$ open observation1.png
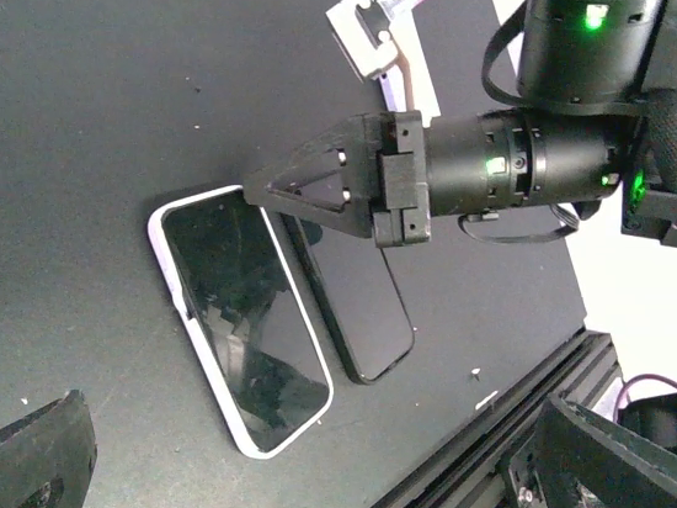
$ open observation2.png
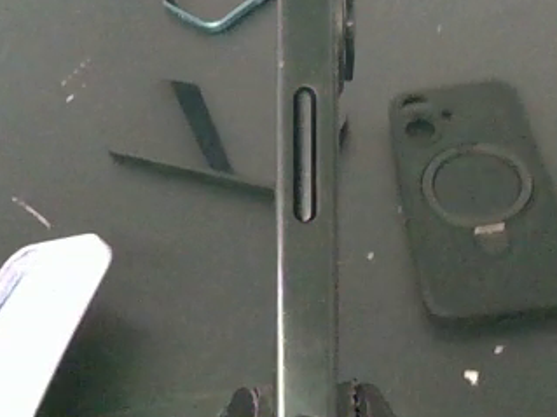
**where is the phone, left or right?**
right

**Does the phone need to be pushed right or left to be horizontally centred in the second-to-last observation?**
right

